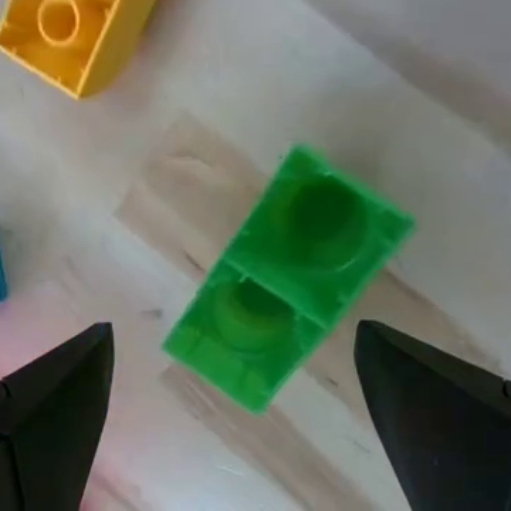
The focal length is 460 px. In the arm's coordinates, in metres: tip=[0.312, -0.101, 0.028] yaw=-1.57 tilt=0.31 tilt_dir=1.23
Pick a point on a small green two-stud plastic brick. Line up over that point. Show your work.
Small green two-stud plastic brick: at (288, 277)
Going straight down, the gripper lands at: (246, 323)
Offset right in the picture ≈ 0.010 m
Offset up in the picture ≈ 0.014 m
Picture right, in the arm's axes = (cos(yaw), sin(yaw)) = (cos(-1.57), sin(-1.57)) = (0.001, -1.000)
Picture up, in the arm's axes = (-sin(yaw), cos(yaw)) = (1.000, 0.001)
Move = offset right * picture right + offset up * picture up = 0.010 * (0.001, -1.000) + 0.014 * (1.000, 0.001) = (0.014, -0.010) m
Goal = tip + move = (0.312, -0.101) + (0.014, -0.010) = (0.326, -0.111) m
Length of the move = sqrt(0.014^2 + (-0.010)^2) = 0.017 m
Lined up before moving (within 0.02 m)? 0.017 < 0.02, so yes
